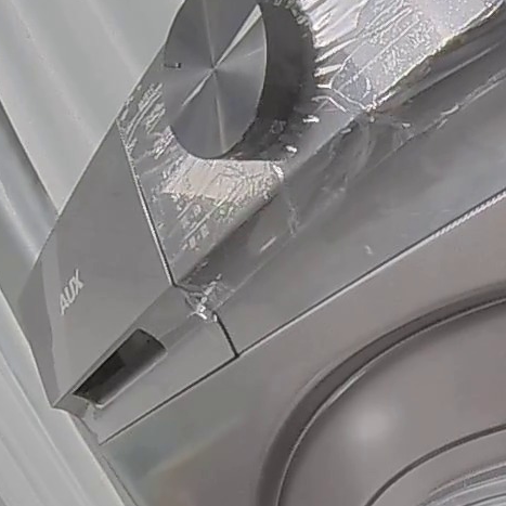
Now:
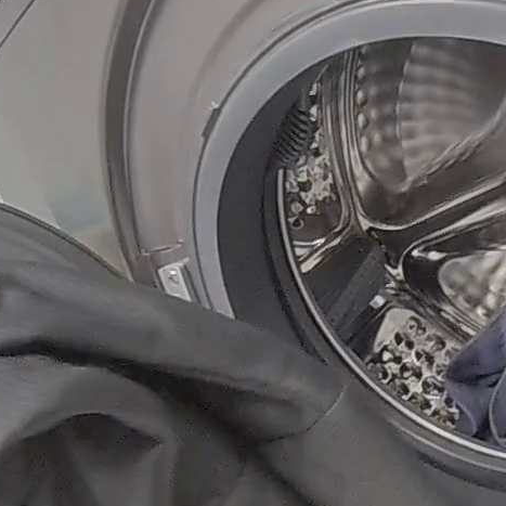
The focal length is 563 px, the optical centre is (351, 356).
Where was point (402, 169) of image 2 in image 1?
out of view
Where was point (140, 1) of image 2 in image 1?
[286, 438]
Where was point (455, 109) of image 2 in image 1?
out of view
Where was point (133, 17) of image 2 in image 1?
[280, 451]
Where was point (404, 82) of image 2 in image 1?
hidden
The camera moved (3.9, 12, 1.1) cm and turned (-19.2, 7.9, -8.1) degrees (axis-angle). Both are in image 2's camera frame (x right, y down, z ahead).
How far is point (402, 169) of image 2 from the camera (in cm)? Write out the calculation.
Match in image 1: out of view, so can't triangulate
Estimated depth ~ 57.2 cm
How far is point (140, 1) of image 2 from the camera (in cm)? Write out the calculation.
Match in image 1: (286, 438)
Lens distortion: too large to triangulate
Estimated depth ~ 24.0 cm
